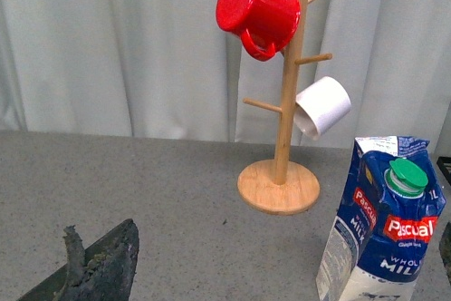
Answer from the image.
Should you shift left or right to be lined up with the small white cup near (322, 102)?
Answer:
Right
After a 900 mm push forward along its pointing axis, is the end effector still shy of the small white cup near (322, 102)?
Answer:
No
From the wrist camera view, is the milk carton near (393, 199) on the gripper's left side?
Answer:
No
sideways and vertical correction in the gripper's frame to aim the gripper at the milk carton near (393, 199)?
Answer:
Right 9.7 cm, down 9.2 cm
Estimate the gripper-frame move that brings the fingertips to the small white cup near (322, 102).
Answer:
Right 8.7 cm, down 10.5 cm, forward 39.6 cm
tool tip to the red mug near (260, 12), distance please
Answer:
About 32.9 cm
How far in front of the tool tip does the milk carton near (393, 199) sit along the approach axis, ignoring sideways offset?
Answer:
About 14.7 cm
